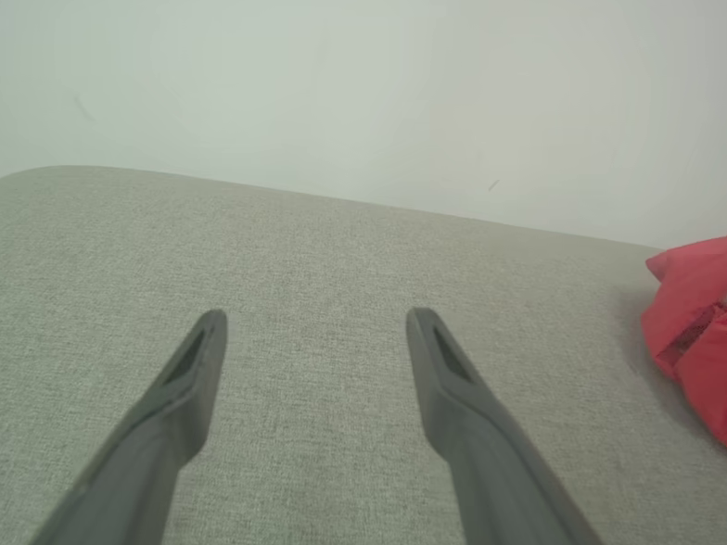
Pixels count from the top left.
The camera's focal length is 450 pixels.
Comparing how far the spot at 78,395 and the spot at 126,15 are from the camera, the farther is the spot at 126,15.
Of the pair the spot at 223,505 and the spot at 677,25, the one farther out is the spot at 677,25.
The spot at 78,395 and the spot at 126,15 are 53.0 cm apart.
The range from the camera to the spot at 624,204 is 70.7 cm.
